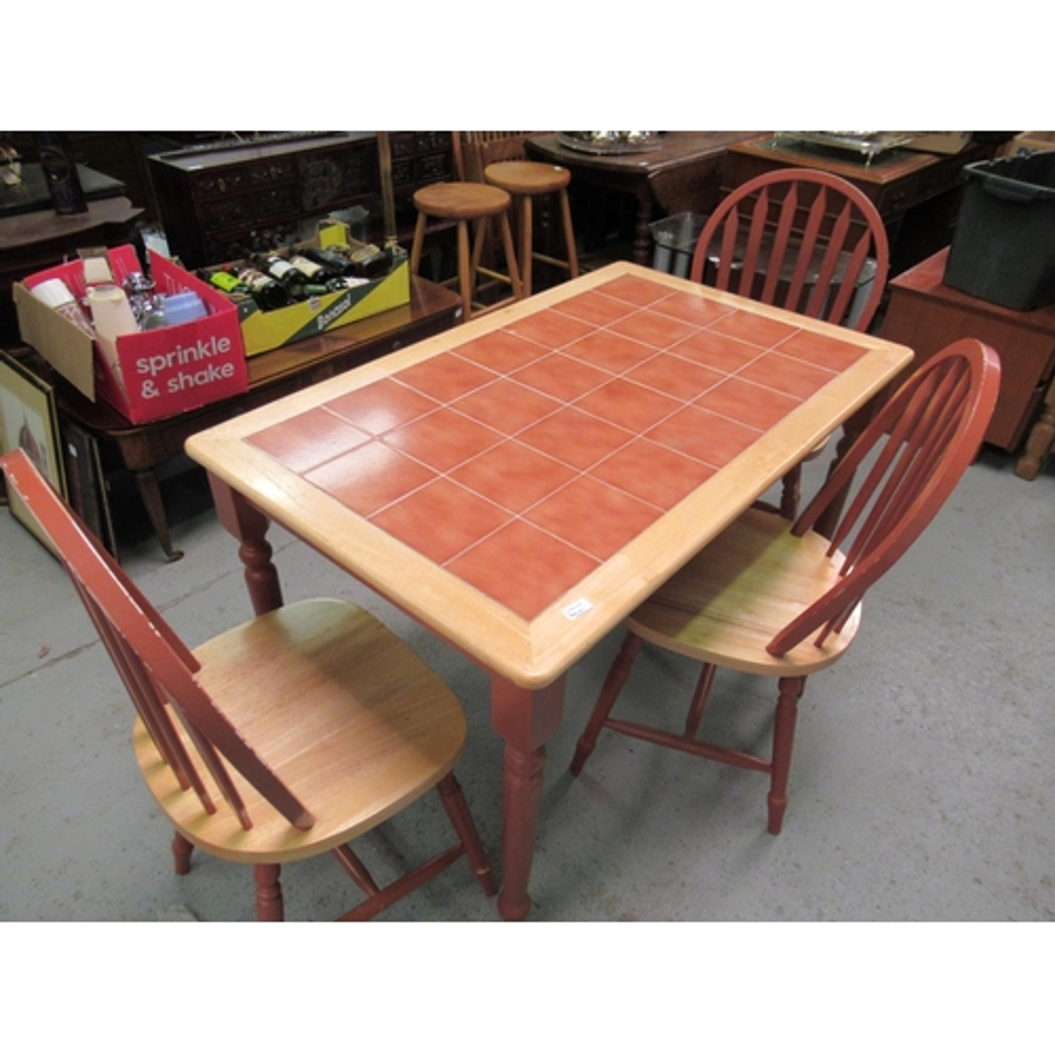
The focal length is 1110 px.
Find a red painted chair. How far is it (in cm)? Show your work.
Pixel: (809, 572)
Opposite edges: (581, 771), (999, 361)
Apparent span = sqrt((999 - 581)^2 + (771 - 361)^2) = 586 px
Actual span ≈ 86.9 cm
Distance = focal length * actual span / apparent span = 1110 * 86.9 / 586 = 164.6 cm
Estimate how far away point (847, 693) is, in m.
2.07
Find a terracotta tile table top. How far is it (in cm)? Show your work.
Pixel: (549, 454)
Opposite edges: (277, 518), (904, 359)
Apparent span = sqrt((904 - 277)^2 + (518 - 359)^2) = 647 px
Actual span ≈ 91.6 cm
Distance = focal length * actual span / apparent span = 1110 * 91.6 / 647 = 157.1 cm
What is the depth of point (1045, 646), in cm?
217.0
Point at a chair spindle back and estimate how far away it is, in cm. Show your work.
Pixel: (899, 475)
Opposite edges: (781, 653), (984, 344)
Apparent span = sqrt((984 - 781)^2 + (653 - 344)^2) = 370 px
Actual span ≈ 52.9 cm
Distance = focal length * actual span / apparent span = 1110 * 52.9 / 370 = 158.7 cm
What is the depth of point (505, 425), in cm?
161.1
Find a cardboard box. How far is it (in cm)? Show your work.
Pixel: (142, 355)
Opposite edges: (17, 311), (247, 372)
Apparent span = sqrt((247 - 17)^2 + (372 - 311)^2) = 238 px
Actual span ≈ 45.8 cm
Distance = focal length * actual span / apparent span = 1110 * 45.8 / 238 = 213.6 cm
